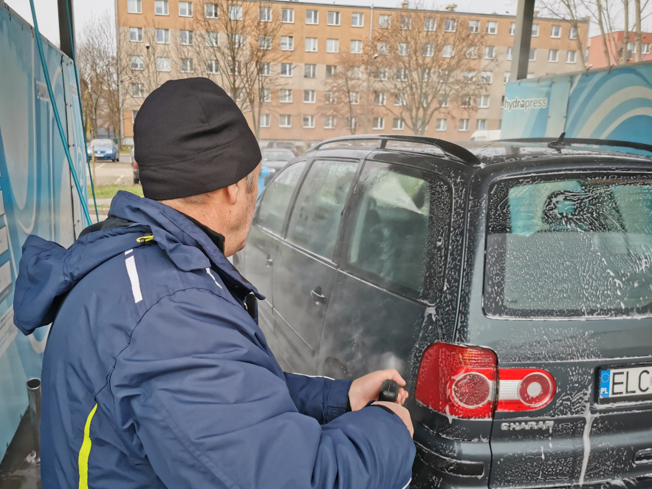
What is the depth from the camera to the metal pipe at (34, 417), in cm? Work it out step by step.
Opposite edges: (32, 378), (39, 457)
Actual span across the line of sight: about 37.8 cm
Apparent span = sqrt((39 - 32)^2 + (457 - 378)^2) = 79 px
Focal length: about 560 px
Distance = focal length * actual span / apparent span = 560 * 37.8 / 79 = 267.9 cm
